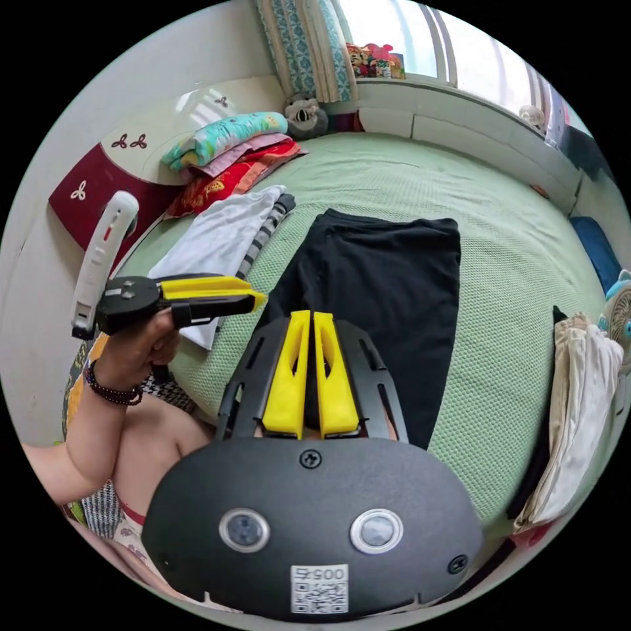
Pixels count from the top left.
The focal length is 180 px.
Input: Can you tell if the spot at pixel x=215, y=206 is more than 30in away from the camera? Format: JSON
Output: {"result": false}
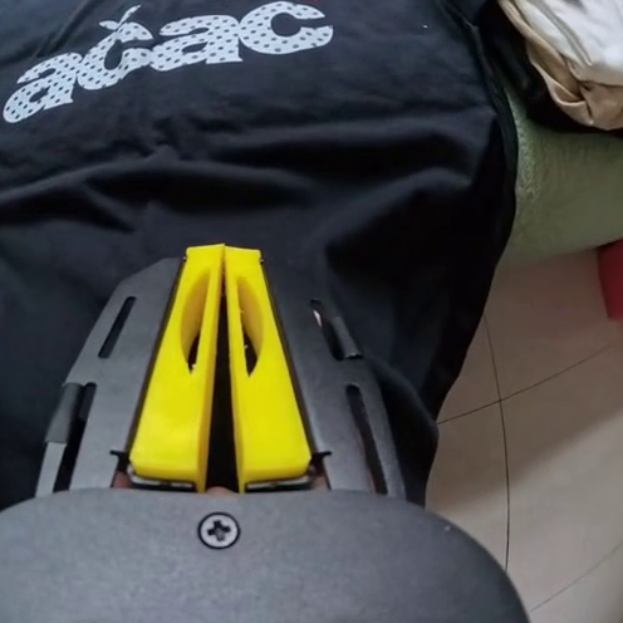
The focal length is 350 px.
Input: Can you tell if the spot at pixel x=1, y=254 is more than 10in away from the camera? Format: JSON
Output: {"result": false}
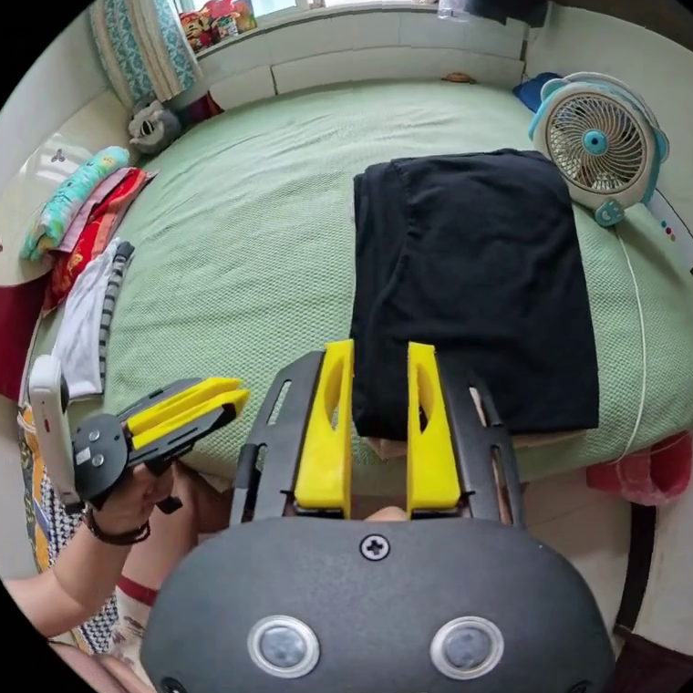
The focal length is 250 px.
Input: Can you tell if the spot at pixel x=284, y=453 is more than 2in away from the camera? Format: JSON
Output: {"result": true}
